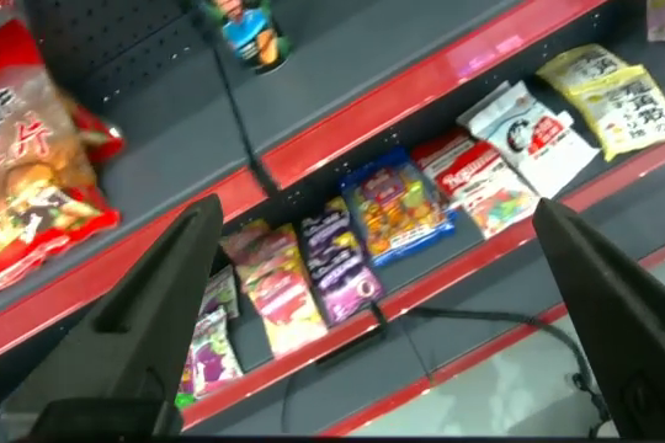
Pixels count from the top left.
the yellow pouch is the destination; in depth from the camera, the red snack bag at pixel (x=32, y=202) goes farther
In this photo, the way the red snack bag at pixel (x=32, y=202) must go, left or right, to reach the yellow pouch is right.
Considering only the image's vertical axis, the way the yellow pouch lies from the red snack bag at pixel (x=32, y=202) is up.
